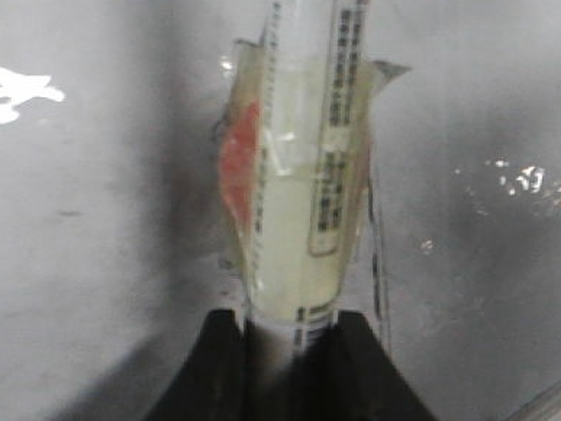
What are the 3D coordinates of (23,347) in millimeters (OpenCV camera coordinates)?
(-42, 23, 121)

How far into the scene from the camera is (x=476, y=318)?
0.209 metres

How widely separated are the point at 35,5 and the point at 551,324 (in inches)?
7.57

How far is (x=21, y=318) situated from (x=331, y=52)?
0.067m

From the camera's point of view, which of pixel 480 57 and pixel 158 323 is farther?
pixel 480 57

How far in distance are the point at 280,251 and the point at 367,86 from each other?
2.9 cm

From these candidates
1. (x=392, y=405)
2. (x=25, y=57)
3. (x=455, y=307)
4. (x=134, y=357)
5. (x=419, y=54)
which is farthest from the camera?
(x=455, y=307)

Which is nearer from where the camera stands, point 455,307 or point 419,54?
point 419,54

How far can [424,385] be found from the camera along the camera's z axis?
0.648 ft

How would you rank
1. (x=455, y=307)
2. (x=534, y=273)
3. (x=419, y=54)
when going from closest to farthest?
(x=419, y=54) < (x=455, y=307) < (x=534, y=273)

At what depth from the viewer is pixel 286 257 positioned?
10.9cm

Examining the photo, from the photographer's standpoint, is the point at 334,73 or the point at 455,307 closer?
the point at 334,73

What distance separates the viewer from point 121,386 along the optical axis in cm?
13.5

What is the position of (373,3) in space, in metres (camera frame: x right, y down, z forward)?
(0.021, -0.047, 0.159)

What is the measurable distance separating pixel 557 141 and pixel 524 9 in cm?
4.6

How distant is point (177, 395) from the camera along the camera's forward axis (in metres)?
0.087

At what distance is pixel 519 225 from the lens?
21.5 centimetres

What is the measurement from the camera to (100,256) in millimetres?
127

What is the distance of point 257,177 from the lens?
11.0 centimetres

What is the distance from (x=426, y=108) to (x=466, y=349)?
0.242 ft

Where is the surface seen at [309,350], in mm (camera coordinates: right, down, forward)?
(4, 21, 111)

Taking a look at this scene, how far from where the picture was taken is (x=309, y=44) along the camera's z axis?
10.0cm

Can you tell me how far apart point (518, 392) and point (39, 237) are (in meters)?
0.168
